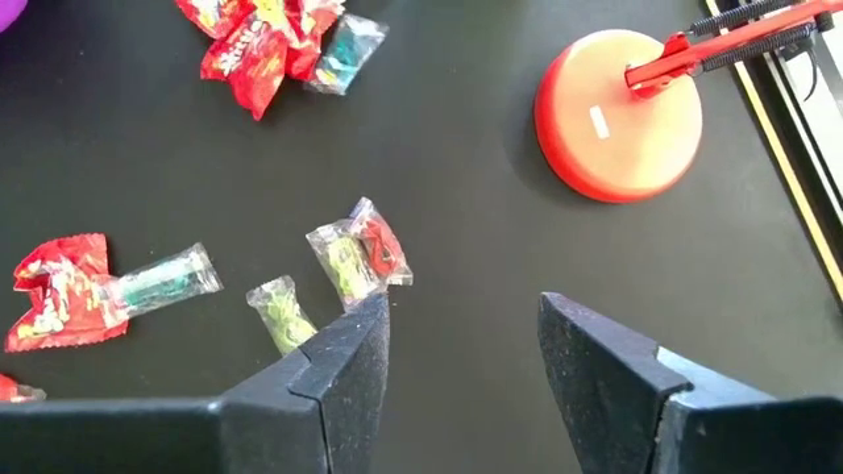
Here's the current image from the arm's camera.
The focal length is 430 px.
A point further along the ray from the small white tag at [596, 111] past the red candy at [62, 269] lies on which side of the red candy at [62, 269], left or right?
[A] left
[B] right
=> A
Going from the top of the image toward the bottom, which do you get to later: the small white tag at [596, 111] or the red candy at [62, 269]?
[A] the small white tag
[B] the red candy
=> B
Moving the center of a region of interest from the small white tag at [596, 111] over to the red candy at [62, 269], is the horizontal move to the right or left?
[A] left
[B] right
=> A
